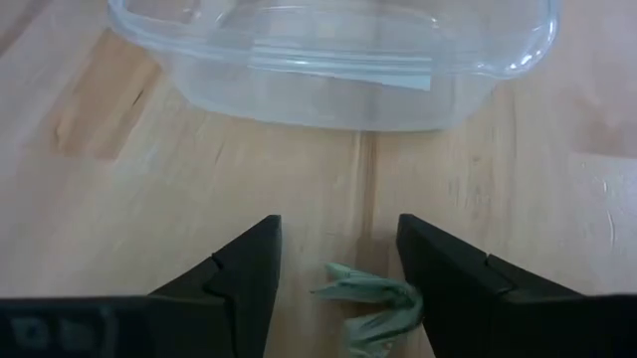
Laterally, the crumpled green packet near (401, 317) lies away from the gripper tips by 16 mm to the right.
